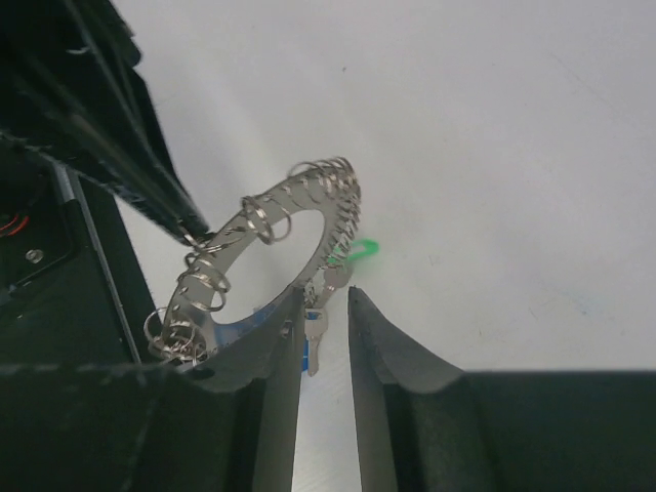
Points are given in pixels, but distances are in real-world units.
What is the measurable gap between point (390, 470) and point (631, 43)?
0.474 meters

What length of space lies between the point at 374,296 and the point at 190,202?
20.0 cm

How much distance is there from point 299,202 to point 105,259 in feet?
0.936

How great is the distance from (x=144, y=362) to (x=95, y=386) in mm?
349

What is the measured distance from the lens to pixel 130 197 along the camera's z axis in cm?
14.3

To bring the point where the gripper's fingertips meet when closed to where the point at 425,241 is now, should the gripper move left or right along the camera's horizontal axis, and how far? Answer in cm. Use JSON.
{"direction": "right", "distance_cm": 8.3}

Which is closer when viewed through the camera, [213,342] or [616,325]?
[213,342]

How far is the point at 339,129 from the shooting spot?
0.387 metres

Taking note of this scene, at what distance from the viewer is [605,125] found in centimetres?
35.0

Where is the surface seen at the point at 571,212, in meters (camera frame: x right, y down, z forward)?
(0.200, -0.032, 0.327)

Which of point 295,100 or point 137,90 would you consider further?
point 295,100

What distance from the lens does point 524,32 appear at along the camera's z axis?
394 millimetres

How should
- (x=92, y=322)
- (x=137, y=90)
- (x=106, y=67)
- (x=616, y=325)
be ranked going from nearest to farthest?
1. (x=106, y=67)
2. (x=137, y=90)
3. (x=616, y=325)
4. (x=92, y=322)

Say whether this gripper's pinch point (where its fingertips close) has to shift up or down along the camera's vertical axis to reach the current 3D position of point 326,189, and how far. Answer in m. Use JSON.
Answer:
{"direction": "up", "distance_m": 0.046}

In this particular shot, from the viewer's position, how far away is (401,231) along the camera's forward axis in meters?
0.342

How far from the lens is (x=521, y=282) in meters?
0.314

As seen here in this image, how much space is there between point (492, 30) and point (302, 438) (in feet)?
1.379

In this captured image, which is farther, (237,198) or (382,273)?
(237,198)

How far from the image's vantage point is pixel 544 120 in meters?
0.359

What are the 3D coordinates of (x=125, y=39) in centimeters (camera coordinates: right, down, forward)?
(-8.3, -8.6, 16.0)

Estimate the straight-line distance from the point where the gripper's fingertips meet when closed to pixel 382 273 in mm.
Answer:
188

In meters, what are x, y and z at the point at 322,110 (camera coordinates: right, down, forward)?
(-0.007, -0.141, 0.398)

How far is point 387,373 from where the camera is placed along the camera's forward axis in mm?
74

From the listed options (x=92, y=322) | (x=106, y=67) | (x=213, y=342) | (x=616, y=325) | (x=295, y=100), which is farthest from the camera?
(x=295, y=100)

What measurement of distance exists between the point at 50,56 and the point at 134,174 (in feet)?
0.133

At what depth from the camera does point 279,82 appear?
1.377 ft

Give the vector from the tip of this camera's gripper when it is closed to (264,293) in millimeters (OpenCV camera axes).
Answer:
(-53, 18, 192)
